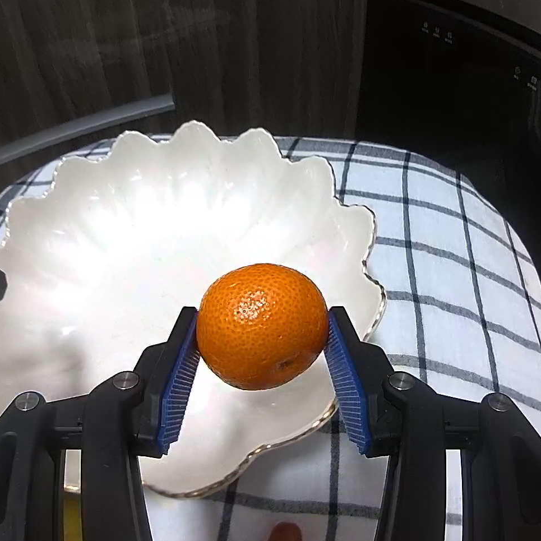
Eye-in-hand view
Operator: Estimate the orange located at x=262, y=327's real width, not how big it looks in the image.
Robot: 4.1 cm
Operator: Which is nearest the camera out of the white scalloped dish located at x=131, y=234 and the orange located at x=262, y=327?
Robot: the orange
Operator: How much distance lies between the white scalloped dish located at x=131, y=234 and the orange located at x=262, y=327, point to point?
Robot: 23.0 cm
